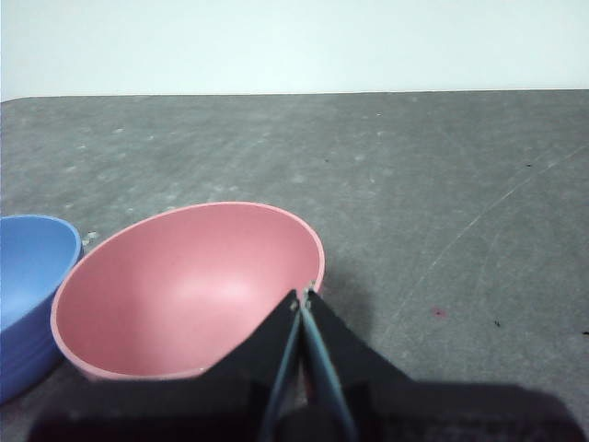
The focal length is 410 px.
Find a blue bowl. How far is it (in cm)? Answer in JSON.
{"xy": [28, 276], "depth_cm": 31.9}
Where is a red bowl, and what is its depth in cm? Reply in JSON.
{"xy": [184, 290], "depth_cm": 28.5}
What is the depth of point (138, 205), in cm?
45.9
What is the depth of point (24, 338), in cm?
22.7
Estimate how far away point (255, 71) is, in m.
0.773
